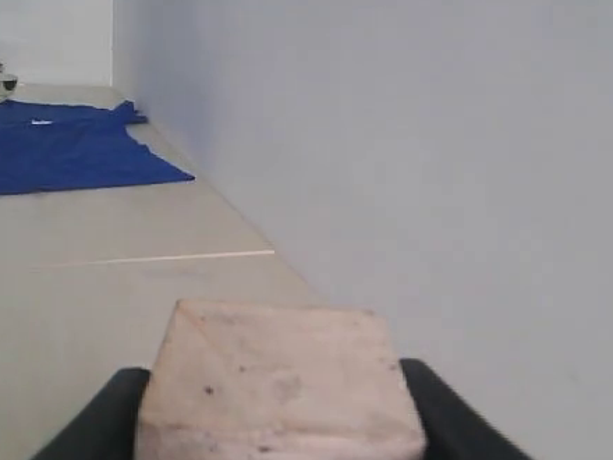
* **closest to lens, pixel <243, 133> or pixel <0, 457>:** pixel <0, 457>
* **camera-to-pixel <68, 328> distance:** 714 mm
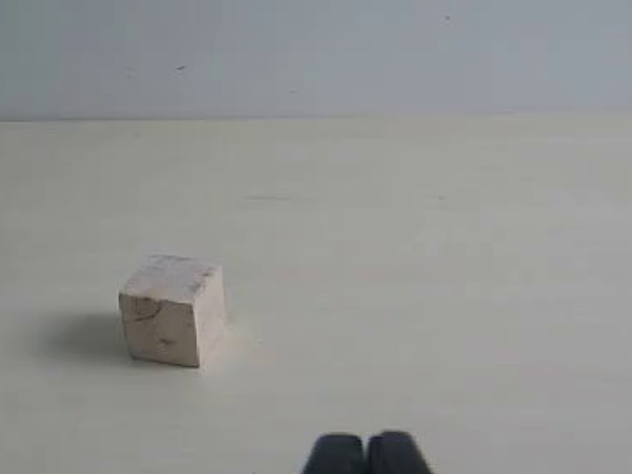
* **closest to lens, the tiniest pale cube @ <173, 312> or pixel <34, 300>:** the tiniest pale cube @ <173, 312>
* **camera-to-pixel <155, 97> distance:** 669 mm
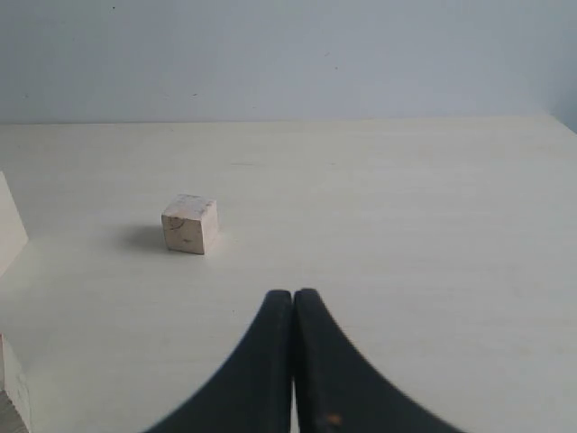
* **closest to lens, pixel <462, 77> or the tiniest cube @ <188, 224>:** the tiniest cube @ <188, 224>
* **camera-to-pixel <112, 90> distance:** 637 mm
